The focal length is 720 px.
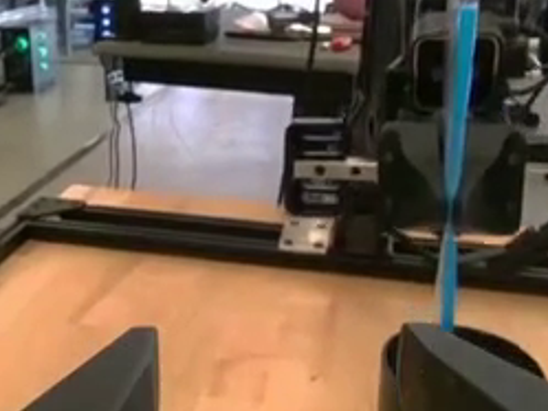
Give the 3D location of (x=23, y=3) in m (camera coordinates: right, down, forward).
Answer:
(-1.797, -1.446, 4.978)

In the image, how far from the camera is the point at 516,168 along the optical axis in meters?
0.372

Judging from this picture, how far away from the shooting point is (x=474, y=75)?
402 mm

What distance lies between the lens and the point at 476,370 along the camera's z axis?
0.291 feet

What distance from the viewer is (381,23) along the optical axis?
617 millimetres

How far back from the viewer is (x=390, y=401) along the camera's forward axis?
1.137 ft

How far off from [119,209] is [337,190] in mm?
464

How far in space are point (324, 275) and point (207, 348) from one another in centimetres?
18.0

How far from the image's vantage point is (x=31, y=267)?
70.8 centimetres

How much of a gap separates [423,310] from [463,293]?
0.062 metres

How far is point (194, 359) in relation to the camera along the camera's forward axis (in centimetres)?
57.2

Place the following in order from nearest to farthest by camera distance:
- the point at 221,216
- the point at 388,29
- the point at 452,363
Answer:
the point at 452,363 < the point at 388,29 < the point at 221,216

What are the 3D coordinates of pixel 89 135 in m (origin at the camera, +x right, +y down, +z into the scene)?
(-1.034, -0.391, 3.906)

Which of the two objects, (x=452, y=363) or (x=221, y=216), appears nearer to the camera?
(x=452, y=363)

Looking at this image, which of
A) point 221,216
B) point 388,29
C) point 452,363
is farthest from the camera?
point 221,216

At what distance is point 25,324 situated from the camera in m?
0.607

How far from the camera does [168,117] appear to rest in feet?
12.970

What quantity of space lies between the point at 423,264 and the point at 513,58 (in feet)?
1.157

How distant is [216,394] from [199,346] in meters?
0.068

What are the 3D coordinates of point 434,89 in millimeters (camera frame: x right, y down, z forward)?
(88, -65, 409)

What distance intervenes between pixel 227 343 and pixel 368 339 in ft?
0.397
